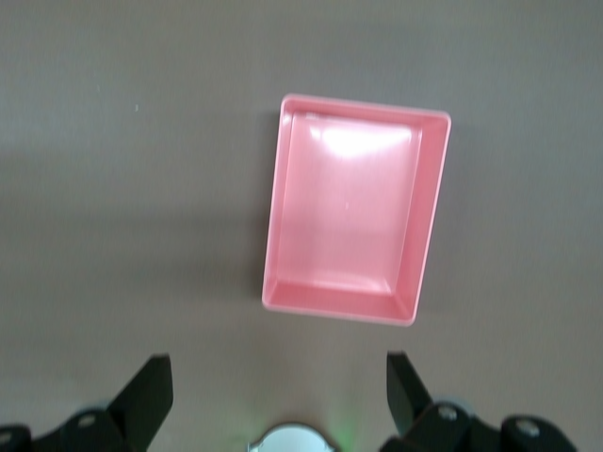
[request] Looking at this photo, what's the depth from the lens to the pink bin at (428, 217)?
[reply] 21.6 inches.
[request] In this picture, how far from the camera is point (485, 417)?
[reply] 27.8 inches.
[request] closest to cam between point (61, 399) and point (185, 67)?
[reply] Point (185, 67).
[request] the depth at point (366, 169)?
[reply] 24.6 inches.
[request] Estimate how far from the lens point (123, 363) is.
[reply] 27.8 inches.
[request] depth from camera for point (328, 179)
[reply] 24.8 inches.
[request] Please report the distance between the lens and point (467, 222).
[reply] 25.0 inches.
